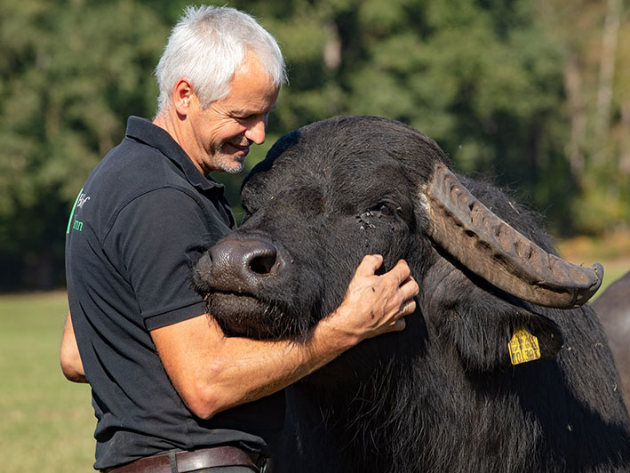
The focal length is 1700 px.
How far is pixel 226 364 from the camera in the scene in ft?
21.4

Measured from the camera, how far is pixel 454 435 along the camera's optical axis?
26.2 ft

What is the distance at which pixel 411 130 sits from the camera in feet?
26.7

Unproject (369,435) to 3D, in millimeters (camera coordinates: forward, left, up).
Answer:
(8070, -257, -943)

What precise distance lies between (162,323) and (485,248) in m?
1.70

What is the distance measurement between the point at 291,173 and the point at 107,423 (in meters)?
1.45

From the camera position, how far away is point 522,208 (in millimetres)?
9281

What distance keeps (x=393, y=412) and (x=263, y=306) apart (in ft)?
5.87

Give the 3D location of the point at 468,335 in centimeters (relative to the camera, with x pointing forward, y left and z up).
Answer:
(776, -70, -45)

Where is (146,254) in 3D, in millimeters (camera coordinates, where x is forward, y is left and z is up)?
(6508, 647, -70)

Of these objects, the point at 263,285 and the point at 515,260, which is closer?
the point at 263,285

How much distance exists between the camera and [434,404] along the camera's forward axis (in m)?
7.96

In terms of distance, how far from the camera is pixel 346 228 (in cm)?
734

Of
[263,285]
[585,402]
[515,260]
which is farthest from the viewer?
[585,402]

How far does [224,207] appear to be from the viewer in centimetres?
789

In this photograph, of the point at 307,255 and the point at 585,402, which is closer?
the point at 307,255

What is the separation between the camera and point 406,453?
8055mm

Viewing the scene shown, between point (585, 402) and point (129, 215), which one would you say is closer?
point (129, 215)

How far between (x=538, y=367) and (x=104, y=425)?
7.57 feet

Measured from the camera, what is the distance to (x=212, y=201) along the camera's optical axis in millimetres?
7594

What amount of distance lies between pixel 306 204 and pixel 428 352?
43.4 inches

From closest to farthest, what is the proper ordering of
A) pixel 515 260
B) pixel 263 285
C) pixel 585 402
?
pixel 263 285
pixel 515 260
pixel 585 402

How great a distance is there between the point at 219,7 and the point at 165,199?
5.06 feet
